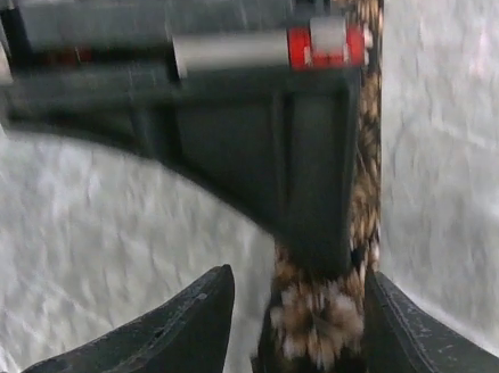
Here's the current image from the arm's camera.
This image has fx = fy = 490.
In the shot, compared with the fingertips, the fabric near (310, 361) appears lower.
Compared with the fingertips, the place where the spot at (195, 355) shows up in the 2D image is lower.
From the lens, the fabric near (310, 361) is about 16 centimetres away.
